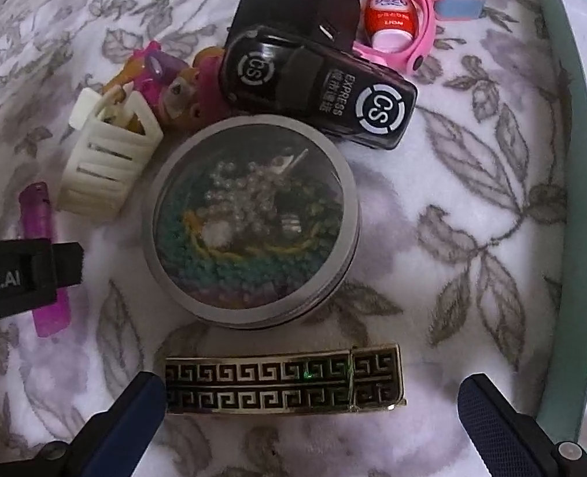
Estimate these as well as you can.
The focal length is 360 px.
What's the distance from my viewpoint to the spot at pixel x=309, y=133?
about 0.109 m
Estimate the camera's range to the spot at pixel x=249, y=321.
about 0.098 m
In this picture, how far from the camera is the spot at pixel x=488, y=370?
about 0.109 m
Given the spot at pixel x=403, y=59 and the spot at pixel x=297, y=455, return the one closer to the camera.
the spot at pixel x=297, y=455
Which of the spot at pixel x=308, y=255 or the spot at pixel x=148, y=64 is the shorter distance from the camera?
the spot at pixel x=308, y=255
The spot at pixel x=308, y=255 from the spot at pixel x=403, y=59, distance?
about 0.102 m
